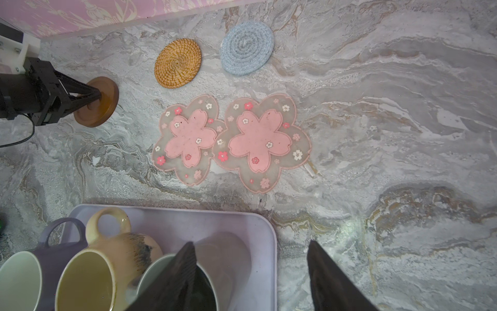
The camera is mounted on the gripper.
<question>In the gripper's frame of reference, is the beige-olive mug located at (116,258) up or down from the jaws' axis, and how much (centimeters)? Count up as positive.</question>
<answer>-10.5</answer>
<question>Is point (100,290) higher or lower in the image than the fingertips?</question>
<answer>lower</answer>
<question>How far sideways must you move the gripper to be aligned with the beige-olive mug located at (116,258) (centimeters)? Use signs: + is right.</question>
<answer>-15.1</answer>
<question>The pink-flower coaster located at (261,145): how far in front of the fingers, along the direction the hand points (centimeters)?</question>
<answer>19.2</answer>
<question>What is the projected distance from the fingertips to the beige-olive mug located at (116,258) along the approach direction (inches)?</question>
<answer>2.6</answer>
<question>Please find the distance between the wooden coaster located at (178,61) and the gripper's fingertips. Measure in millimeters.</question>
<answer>374</answer>
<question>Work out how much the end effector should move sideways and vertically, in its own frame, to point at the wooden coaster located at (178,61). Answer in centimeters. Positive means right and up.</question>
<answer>[-14.1, 8.1]</answer>
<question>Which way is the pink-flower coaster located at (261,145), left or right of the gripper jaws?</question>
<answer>right</answer>
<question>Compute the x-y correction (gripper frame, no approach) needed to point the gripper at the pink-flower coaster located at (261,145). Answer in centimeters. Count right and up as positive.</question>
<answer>[2.2, -3.0]</answer>
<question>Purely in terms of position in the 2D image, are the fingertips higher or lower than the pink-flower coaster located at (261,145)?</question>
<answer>lower</answer>
